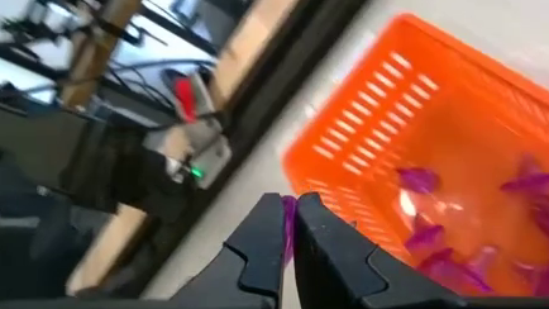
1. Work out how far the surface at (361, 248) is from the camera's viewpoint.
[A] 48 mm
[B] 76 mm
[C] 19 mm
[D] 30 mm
[B] 76 mm
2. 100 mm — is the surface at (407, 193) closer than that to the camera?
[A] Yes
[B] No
[B] No
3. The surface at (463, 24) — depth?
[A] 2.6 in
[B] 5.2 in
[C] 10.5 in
[C] 10.5 in
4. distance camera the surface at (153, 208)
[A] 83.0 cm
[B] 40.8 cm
[B] 40.8 cm
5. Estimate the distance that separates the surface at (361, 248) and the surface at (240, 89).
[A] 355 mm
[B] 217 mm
[A] 355 mm
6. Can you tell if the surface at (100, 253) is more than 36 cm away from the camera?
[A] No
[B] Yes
[B] Yes
